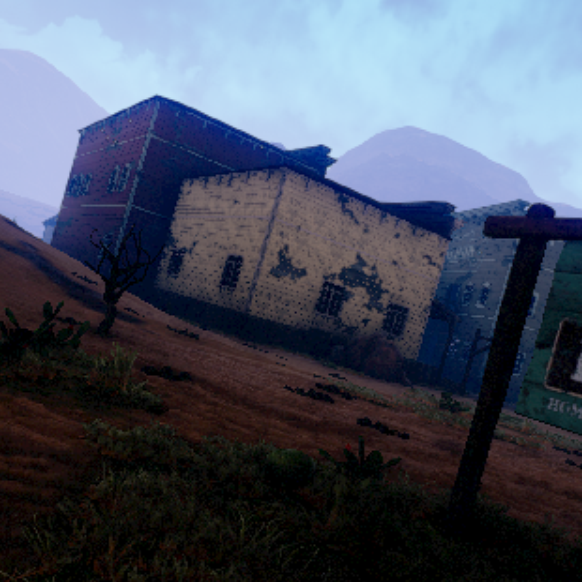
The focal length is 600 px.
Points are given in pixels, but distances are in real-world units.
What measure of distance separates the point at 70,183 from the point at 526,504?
44.6 m

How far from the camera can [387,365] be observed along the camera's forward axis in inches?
943

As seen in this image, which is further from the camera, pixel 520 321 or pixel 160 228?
pixel 160 228

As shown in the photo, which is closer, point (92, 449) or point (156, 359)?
point (92, 449)

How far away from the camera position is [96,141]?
41450 mm

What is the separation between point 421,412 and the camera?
12652mm

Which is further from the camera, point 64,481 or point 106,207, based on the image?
point 106,207

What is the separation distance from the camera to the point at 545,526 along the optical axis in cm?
436

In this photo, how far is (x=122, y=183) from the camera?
34.5 metres

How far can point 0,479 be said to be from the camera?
2.69 m

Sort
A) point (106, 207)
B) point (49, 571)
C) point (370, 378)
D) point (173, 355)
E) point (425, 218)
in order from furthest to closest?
1. point (106, 207)
2. point (425, 218)
3. point (370, 378)
4. point (173, 355)
5. point (49, 571)

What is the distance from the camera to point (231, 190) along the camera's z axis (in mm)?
27673

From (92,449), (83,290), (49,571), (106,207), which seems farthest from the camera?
(106,207)

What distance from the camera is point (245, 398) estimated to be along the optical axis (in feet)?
24.8

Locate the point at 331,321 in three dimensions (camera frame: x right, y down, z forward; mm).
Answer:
(1638, 1399, 26606)

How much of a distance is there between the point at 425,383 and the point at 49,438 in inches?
1086

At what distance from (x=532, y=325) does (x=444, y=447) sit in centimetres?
3499

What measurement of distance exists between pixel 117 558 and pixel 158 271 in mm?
30814

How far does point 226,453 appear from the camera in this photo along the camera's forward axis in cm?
434

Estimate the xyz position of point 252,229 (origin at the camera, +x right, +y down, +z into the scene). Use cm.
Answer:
(-173, -253, 2527)

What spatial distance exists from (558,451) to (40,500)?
40.9ft

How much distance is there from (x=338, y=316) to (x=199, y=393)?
20041 millimetres

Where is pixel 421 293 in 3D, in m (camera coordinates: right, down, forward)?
(6.09, 0.19, 29.53)
